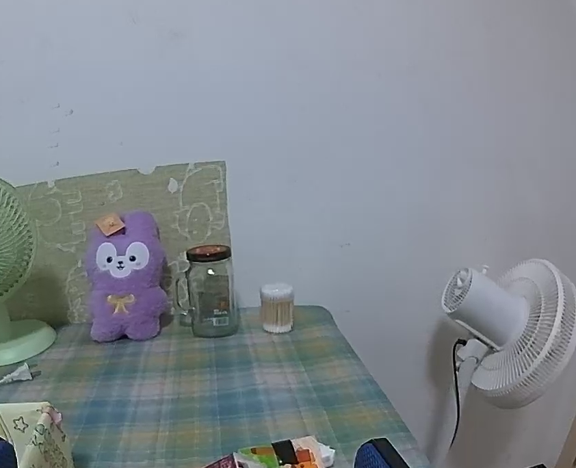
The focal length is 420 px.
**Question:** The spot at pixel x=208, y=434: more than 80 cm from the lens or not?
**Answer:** No

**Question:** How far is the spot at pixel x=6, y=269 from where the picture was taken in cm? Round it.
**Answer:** Roughly 52 cm

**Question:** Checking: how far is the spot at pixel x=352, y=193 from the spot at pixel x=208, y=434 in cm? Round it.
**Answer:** Roughly 53 cm

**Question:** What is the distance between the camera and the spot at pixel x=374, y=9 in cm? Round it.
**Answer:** Roughly 75 cm

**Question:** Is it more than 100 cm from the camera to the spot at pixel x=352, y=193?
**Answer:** No

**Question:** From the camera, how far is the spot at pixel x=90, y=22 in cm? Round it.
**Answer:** Roughly 65 cm

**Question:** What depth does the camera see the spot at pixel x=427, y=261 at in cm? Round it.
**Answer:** Roughly 85 cm

